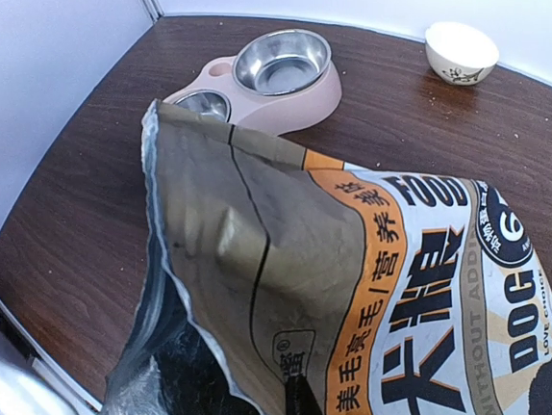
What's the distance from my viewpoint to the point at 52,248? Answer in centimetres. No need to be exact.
42 centimetres
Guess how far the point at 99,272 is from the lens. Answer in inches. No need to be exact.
15 inches
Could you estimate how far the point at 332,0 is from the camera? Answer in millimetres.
524 millimetres
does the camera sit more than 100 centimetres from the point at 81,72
No
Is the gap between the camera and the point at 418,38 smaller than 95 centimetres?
Yes
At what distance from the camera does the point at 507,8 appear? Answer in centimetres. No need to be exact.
37 centimetres
